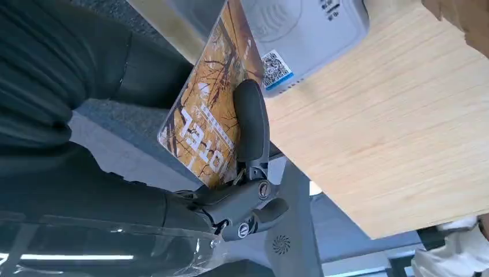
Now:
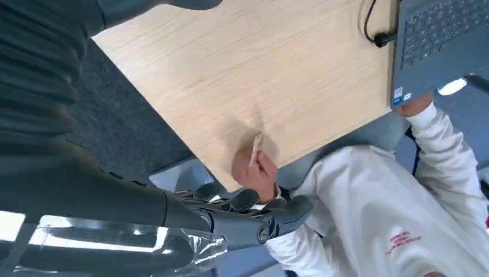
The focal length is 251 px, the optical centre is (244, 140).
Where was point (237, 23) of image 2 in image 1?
[457, 76]
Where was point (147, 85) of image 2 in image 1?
[299, 155]
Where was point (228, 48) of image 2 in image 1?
[427, 108]
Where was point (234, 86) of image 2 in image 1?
[418, 147]
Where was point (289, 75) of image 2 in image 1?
out of view
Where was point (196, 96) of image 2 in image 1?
[358, 161]
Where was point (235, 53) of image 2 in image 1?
[436, 112]
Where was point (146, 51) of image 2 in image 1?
[306, 122]
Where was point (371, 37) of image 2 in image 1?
out of view
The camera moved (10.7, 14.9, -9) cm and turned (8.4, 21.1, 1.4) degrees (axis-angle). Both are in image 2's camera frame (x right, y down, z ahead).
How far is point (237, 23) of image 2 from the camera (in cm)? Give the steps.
Match in image 1: (457, 76)
Lens distortion: small
With the camera's turn undone = (457, 76) rotated by (-8.4, -21.1, -1.4) degrees = (328, 120)
Disparity in y = 120 − 23 = 97 px
Pixels from centre = 120 − 140 = -20 px
Depth = (focal length × move down − pixels from centre × move ahead) ÷ disparity = (251 × 14.9 − (-20) × (-9)) ÷ 97 = (3739.9 − 180) ÷ 97 = 3559.9 ÷ 97 = 36.7 cm
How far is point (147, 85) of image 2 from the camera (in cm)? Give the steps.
Match in image 1: (299, 155)
Lens distortion: small
With the camera's turn undone = (299, 155) rotated by (-8.4, -21.1, -1.4) degrees = (206, 192)
Disparity in y = 192 − 85 = 107 px
Pixels from centre = 192 − 140 = 52 px
Depth = (focal length × move down − pixels from centre × move ahead) ÷ disparity = (251 × 14.9 − 52 × (-9)) ÷ 107 = (3739.9 − (-468)) ÷ 107 = 4207.9 ÷ 107 = 39.3 cm
